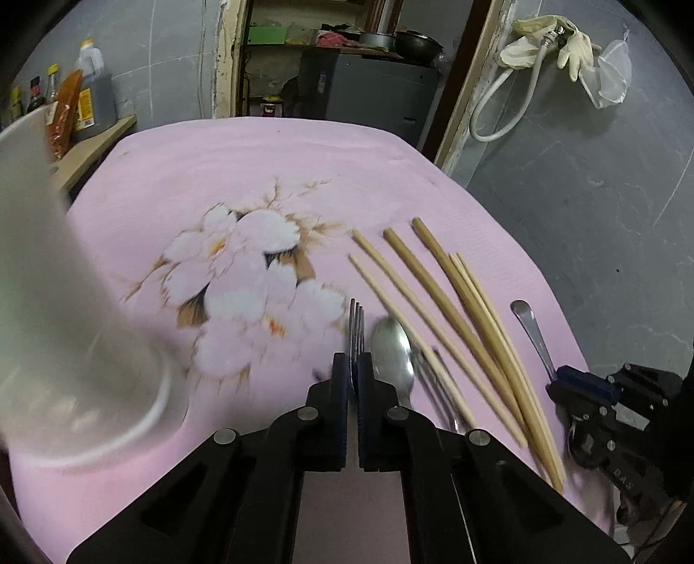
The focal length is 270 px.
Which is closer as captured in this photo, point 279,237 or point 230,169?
point 279,237

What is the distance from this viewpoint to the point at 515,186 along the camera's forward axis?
0.672m

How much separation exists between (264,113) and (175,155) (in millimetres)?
1338

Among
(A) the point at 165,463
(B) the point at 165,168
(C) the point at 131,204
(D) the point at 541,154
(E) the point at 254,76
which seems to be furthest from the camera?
(E) the point at 254,76

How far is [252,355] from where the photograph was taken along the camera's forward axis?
12.4cm

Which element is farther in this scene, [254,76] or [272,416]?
[254,76]

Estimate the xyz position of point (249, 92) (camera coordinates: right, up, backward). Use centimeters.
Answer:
(-60.3, 122.5, -120.0)

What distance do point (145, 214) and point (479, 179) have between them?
96.7 cm

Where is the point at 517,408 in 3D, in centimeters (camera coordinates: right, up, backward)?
(10.5, -7.2, -12.9)

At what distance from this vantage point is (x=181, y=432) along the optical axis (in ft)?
0.304

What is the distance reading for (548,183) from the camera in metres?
0.553

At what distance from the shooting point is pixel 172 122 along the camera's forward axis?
1.422 feet

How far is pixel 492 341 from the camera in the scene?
0.494 ft

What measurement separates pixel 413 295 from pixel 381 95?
41.57 inches

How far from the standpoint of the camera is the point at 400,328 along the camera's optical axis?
0.145 metres

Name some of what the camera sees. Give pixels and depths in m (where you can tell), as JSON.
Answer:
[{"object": "fork", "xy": [356, 321], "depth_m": 0.152}, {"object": "pink flowered cloth", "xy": [269, 165], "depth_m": 0.237}, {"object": "small spoon", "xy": [391, 352], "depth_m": 0.134}, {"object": "white cylindrical container", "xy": [57, 304]}]

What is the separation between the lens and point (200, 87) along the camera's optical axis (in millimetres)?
400

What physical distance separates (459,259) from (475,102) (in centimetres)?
75.2
